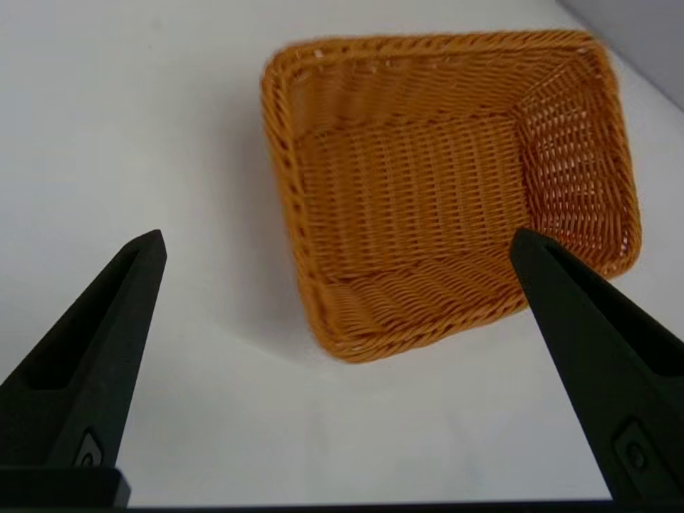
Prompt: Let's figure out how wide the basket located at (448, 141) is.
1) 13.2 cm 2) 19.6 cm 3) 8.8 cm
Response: 2

